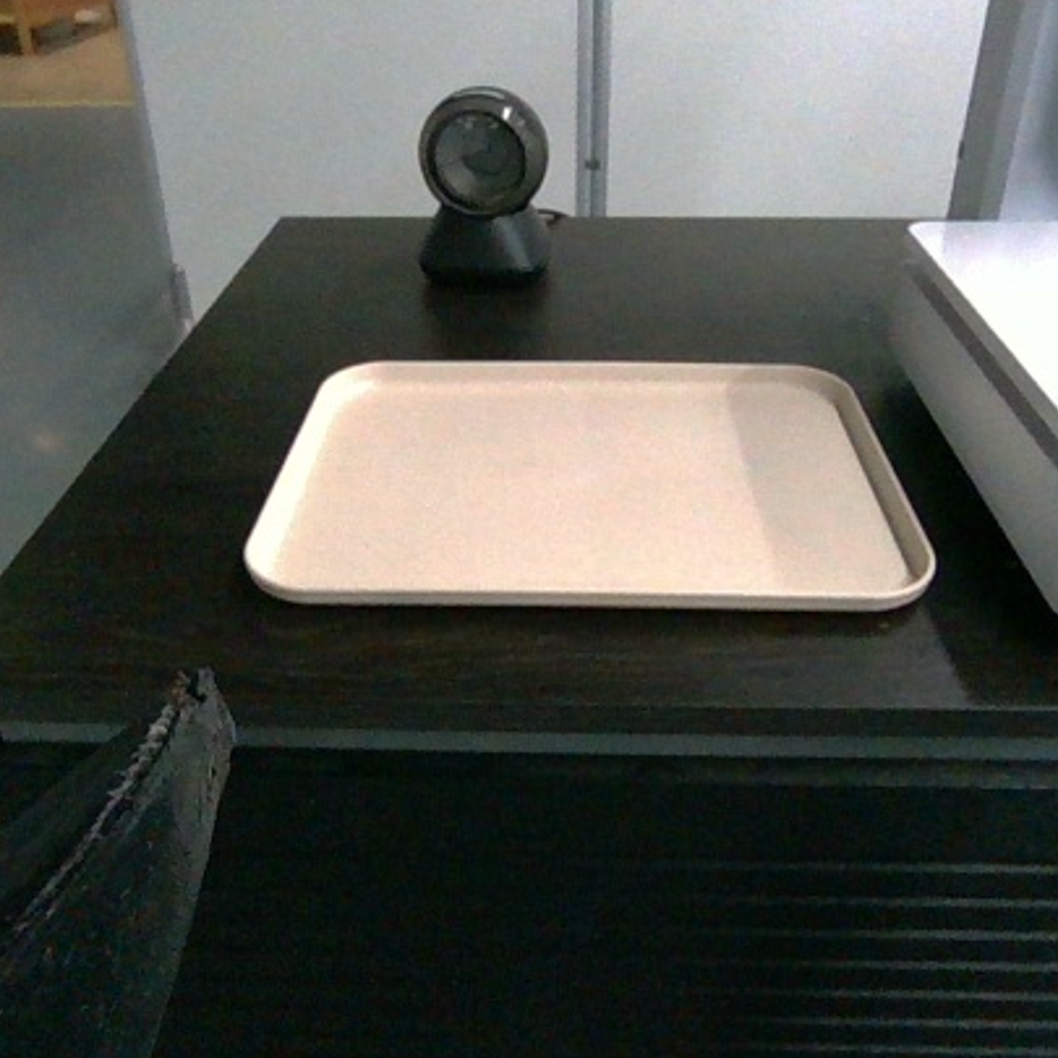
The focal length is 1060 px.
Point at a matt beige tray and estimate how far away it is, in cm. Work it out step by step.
Location: (440, 481)
Edge pixels: (279, 480), (900, 489)
Size in the image = sqrt((900 - 279)^2 + (489 - 480)^2) = 621 px
Physical size ≈ 29.9 cm
Depth = focal length * physical size / size in the image = 1060 * 29.9 / 621 = 51.0 cm
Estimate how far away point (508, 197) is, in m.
0.744
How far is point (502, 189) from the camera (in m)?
0.742
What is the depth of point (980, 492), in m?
0.480
